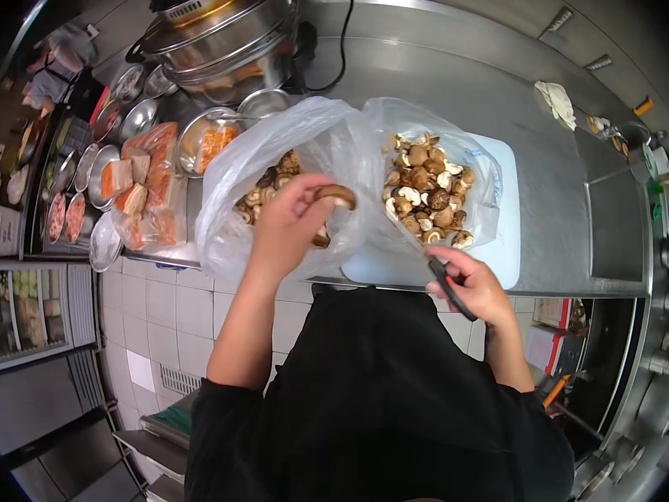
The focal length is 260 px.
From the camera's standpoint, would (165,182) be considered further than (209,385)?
Yes

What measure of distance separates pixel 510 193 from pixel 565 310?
3.866ft

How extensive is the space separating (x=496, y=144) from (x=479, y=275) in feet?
1.23

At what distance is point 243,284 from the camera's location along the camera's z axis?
0.937ft

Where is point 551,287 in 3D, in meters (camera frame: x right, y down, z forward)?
(0.560, 0.093, 0.483)

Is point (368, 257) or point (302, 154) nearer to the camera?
point (302, 154)

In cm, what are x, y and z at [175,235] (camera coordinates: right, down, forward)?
(-34.9, -3.4, 48.8)

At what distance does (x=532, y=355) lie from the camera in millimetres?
1226

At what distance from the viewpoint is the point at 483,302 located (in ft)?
0.94

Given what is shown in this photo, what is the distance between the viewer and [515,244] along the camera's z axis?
463 mm

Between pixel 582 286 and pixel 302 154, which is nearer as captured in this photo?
pixel 302 154

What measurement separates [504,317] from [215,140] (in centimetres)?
60.7

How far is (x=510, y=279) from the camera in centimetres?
46.9

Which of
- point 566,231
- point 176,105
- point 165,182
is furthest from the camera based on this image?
point 176,105

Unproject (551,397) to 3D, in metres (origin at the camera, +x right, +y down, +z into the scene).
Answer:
(1.422, 0.966, 1.014)

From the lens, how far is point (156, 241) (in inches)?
17.82

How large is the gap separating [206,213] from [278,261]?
0.12 meters

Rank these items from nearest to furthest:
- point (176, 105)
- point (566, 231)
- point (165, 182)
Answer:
point (165, 182)
point (566, 231)
point (176, 105)

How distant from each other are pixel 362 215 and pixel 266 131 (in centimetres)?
17.9

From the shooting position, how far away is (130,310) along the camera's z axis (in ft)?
5.00

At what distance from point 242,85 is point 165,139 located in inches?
8.31

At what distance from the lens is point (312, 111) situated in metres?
0.29

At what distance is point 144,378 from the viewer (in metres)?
1.50
